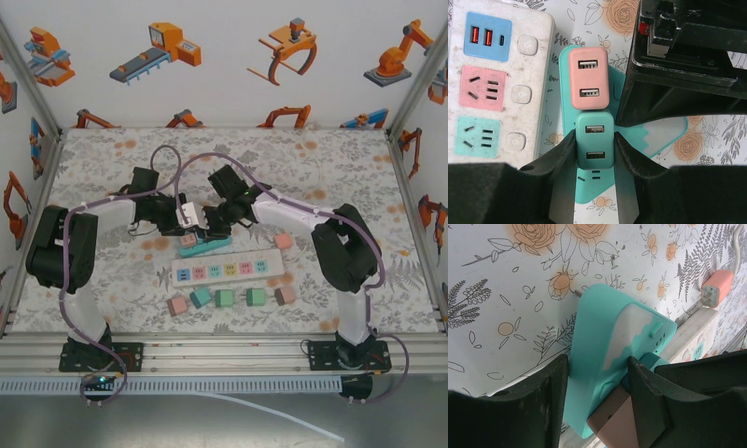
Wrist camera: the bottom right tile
Looking at this frame, how far are the fingertips from the teal socket strip at x=609, y=324? (Unit: cm) Leave out the unit. Answer: 5.0
